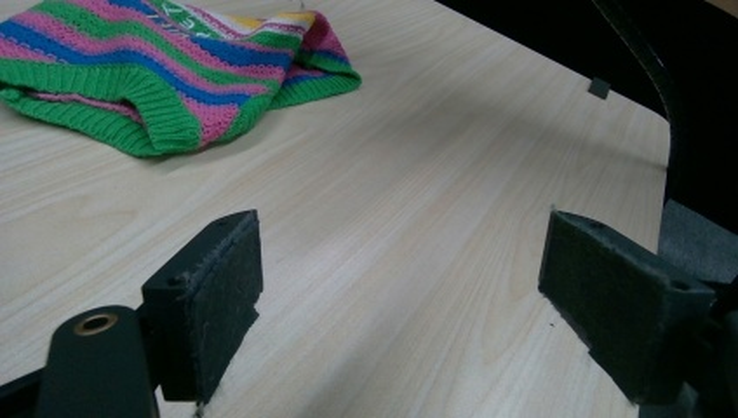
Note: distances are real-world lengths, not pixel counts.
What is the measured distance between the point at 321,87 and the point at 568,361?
228 millimetres

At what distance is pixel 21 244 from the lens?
154mm

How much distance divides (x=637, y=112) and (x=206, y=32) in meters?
0.43

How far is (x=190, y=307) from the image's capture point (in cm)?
6.4

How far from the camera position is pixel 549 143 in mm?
310

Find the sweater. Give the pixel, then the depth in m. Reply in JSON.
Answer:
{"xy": [164, 79], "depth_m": 0.212}

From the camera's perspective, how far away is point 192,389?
6.7cm

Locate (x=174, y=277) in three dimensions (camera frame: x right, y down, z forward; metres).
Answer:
(-0.033, 0.012, 0.065)

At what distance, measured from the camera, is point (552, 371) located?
0.565ft

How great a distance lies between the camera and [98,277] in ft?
0.50

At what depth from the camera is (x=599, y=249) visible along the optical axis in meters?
0.08

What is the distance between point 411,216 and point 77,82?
8.00 inches

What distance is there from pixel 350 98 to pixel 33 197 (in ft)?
0.64

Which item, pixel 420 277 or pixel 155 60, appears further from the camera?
pixel 155 60

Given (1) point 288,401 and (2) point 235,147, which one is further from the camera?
(2) point 235,147

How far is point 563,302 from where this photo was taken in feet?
0.29

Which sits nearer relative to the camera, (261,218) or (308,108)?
(261,218)

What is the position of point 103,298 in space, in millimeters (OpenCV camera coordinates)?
(-104, 36, 148)
